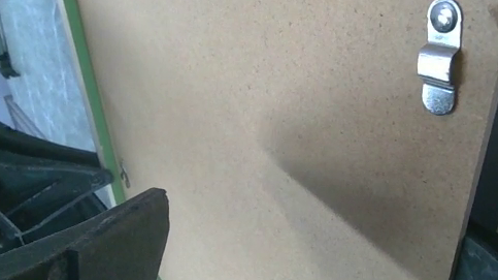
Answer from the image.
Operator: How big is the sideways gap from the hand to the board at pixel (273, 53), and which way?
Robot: Left by 0.5 cm.
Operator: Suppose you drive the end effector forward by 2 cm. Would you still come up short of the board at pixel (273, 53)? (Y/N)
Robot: Y.
